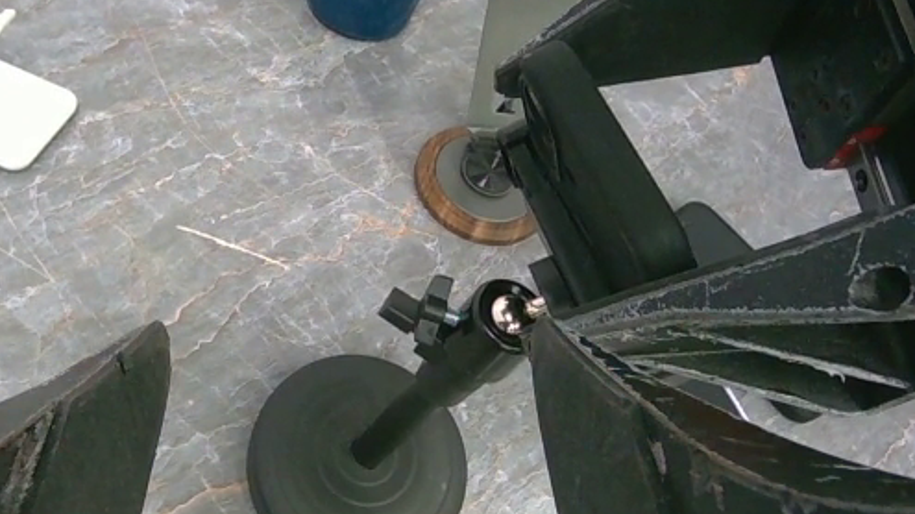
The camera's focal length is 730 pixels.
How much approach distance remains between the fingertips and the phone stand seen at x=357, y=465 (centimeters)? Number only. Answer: 6.3
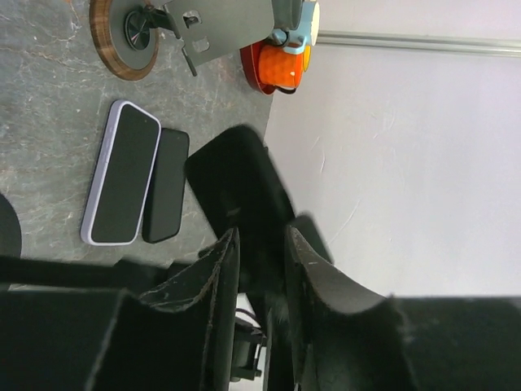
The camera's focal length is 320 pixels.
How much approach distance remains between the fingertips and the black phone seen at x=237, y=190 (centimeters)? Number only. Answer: 3.8
